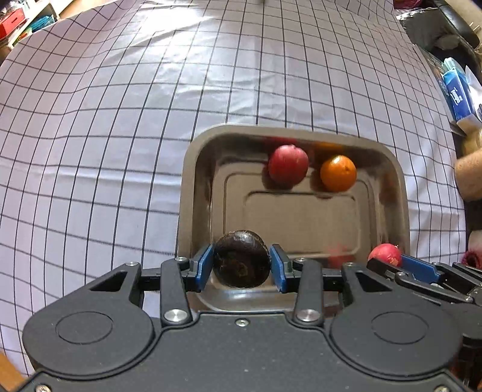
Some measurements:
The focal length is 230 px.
If the dark fruit at [241, 264] is ranked as more distant from the camera than the red fruit at [288, 162], is that ranking wrong or correct? Wrong
A rangefinder aimed at the red fruit at [288, 162] accidentally measured the dark fruit at [241, 264] instead. Is the resulting reading for the red fruit at [288, 162] too high or too low? Too low
